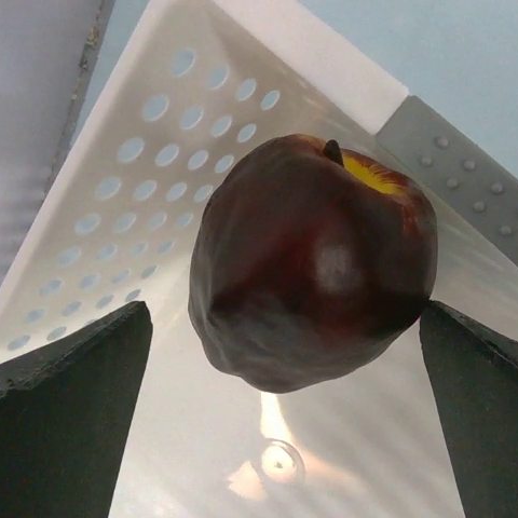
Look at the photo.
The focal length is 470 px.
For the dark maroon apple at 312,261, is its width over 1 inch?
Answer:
yep
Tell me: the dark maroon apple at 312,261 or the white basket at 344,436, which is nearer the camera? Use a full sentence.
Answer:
From the camera's viewpoint, the closer of the dark maroon apple at 312,261 and the white basket at 344,436 is the dark maroon apple.
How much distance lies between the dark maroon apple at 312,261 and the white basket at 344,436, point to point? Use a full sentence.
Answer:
Between the dark maroon apple at 312,261 and the white basket at 344,436, the distance is 4.3 inches.
